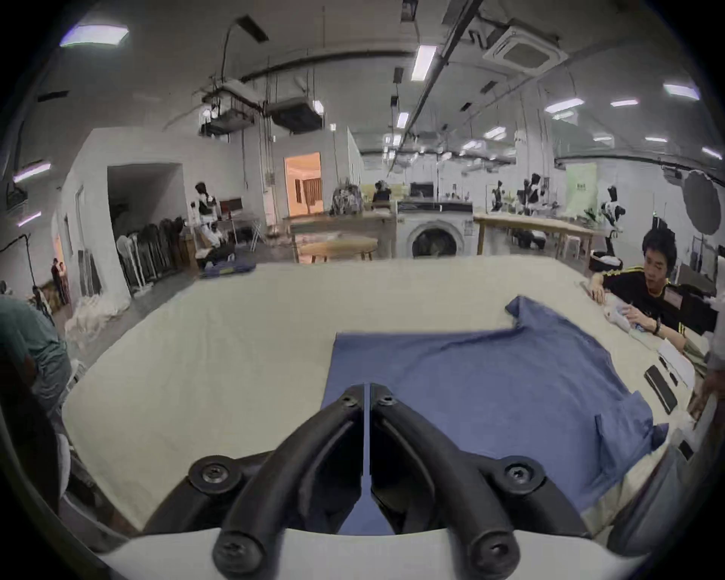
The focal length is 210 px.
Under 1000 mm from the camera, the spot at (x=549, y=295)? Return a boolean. True
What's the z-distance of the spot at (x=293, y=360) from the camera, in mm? 410 mm.
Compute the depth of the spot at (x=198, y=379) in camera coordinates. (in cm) 33.3 cm.
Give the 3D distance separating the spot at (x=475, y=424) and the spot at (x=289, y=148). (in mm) 7003 mm.
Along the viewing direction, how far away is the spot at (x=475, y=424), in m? 0.260 m.
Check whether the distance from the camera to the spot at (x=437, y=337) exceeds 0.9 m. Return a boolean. False
